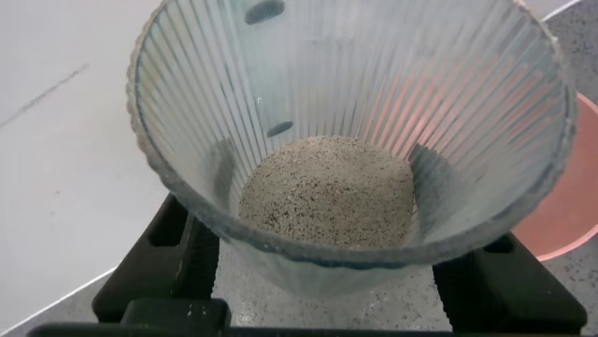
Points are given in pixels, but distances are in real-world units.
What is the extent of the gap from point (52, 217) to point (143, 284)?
12.88 inches

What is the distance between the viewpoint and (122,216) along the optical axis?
0.343 meters

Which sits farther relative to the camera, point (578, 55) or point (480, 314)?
point (578, 55)

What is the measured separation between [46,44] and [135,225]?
0.226m

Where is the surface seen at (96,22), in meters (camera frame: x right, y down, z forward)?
(-0.127, -0.093, 0.193)

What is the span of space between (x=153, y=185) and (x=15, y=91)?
14.0 centimetres

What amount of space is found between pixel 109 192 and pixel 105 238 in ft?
0.303

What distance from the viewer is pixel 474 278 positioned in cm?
7.6

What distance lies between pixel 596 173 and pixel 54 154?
1.295 ft

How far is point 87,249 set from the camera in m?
0.370

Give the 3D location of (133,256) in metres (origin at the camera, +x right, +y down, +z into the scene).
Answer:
(-0.039, 0.022, 0.073)

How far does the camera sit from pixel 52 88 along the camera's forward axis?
0.215 metres

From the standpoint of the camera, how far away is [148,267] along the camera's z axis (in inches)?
2.81

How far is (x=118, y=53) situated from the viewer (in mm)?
210

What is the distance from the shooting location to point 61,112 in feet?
0.755

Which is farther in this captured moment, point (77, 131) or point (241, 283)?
point (241, 283)

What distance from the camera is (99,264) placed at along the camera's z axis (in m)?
0.404

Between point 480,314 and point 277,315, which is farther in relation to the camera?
point 277,315

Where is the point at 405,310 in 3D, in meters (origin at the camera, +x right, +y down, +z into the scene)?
(0.094, 0.120, 0.252)

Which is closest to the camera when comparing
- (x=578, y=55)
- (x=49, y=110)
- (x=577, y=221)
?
(x=577, y=221)

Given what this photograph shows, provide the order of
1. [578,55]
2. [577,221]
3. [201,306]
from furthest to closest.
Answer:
[578,55] > [577,221] > [201,306]

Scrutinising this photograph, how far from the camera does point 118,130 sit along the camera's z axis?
25.7 cm

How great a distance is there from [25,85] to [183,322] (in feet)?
0.785
